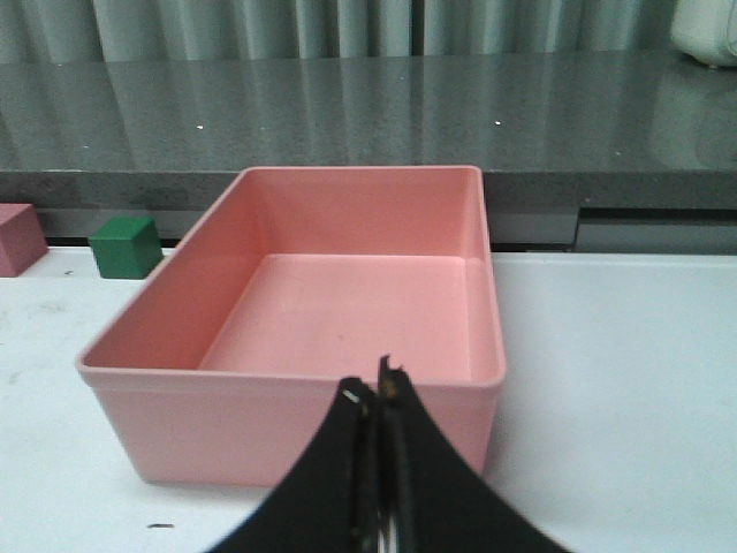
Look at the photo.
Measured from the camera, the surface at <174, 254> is 16.9 inches away.
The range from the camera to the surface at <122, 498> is 14.3 inches.
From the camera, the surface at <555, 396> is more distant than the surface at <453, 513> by 14.0 inches.
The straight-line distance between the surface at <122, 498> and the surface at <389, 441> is 13.3 inches.
